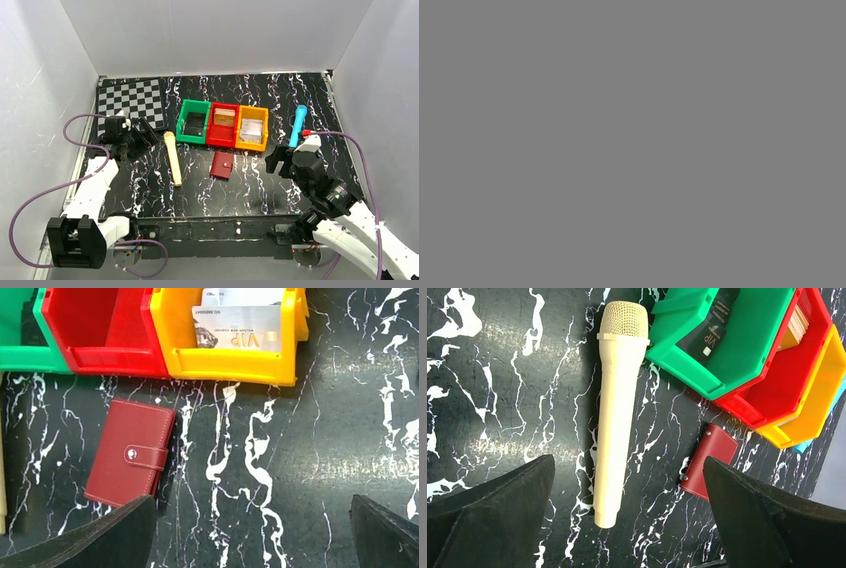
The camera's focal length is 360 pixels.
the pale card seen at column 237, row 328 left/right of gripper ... Left
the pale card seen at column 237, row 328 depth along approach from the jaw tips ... 22 centimetres
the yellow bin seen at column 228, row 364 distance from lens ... 31 centimetres
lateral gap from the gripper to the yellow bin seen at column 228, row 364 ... Left 2 centimetres
